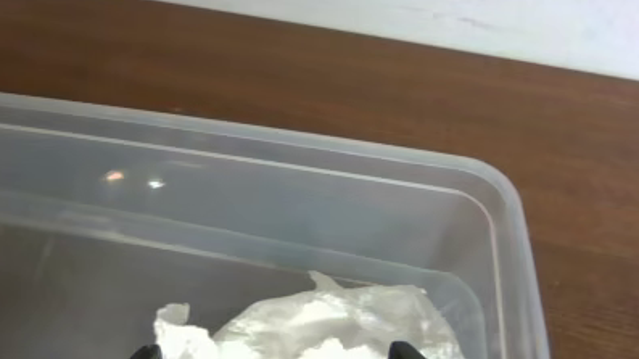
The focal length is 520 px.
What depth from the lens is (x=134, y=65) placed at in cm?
38.3

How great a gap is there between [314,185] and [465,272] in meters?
0.07

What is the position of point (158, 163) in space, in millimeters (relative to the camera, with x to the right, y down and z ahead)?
(-76, -8, 241)

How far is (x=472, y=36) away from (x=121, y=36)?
0.27 m

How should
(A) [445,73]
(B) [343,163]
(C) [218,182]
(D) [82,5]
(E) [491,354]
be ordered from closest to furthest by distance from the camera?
(E) [491,354]
(B) [343,163]
(C) [218,182]
(A) [445,73]
(D) [82,5]

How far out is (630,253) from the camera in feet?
1.01

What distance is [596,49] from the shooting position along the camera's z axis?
377 millimetres

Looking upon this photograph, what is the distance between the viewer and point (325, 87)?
14.72 inches

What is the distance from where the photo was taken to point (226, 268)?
28.3cm

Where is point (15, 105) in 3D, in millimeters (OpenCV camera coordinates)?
(-135, -33, 222)

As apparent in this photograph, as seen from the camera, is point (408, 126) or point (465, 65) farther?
point (465, 65)

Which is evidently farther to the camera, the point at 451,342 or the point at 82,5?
the point at 82,5

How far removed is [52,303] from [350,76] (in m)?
0.24

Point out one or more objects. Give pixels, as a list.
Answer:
- clear tub [86,160]

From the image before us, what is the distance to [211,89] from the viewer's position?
37.0 cm

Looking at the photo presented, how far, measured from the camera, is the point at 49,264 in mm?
280

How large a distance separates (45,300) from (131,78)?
0.576ft

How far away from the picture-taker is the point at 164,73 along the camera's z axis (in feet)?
1.24
